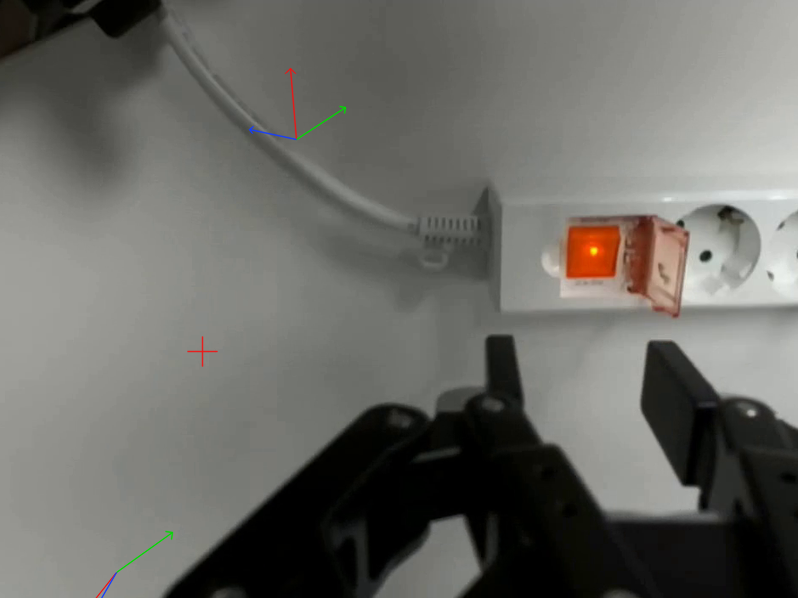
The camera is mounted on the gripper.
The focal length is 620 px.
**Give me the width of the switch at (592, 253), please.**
0.9 in.

